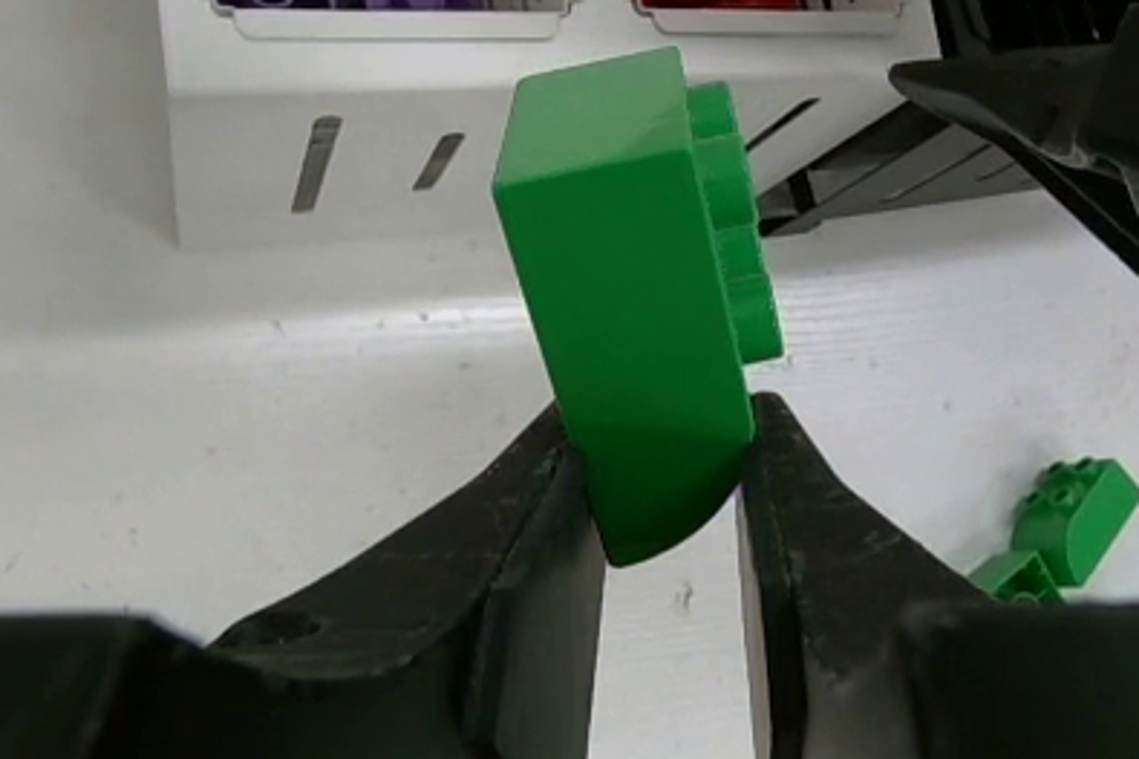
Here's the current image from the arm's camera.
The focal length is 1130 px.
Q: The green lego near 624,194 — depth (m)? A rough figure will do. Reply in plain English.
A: From the viewpoint of this photo, the green lego near 624,194 is 0.11 metres away.
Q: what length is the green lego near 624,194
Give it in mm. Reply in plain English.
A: Lengthwise, the green lego near 624,194 comes in at around 51 millimetres.
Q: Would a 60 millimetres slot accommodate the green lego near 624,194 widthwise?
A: yes
